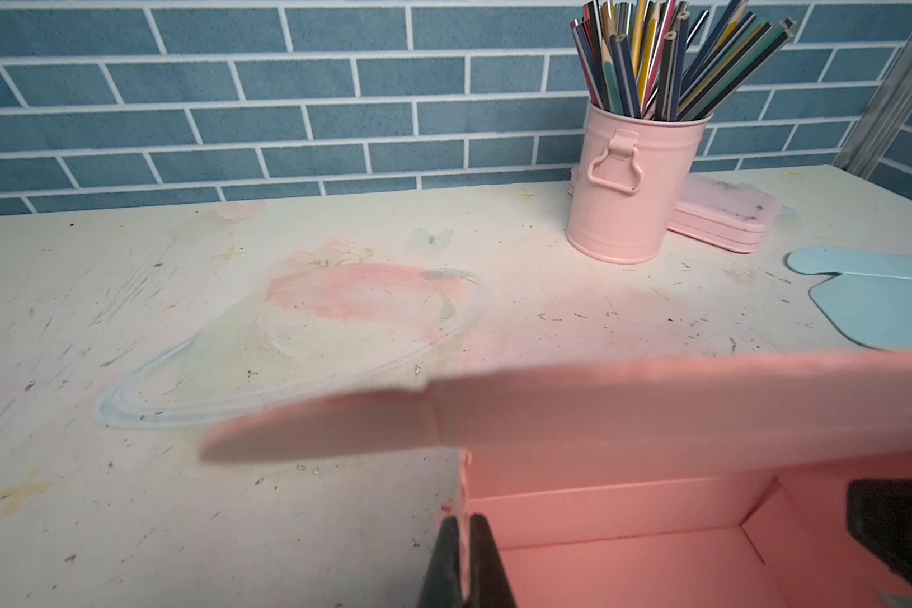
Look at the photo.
Q1. Is the pencil cup at column 638, row 155 too wide for gripper fingers that max out at 20 cm?
A1. No.

Q2. Which way sideways should the pink case at column 723, row 213 move so that it sits halfway across the photo horizontally?
A2. left

Q3. What is the camera-frame offset (left/right, up/down, forward/back) of the pencil cup at column 638, row 155 relative to the pink case at column 723, row 213? [centimetres]
A3. left 11.5, then up 2.6, then back 6.8

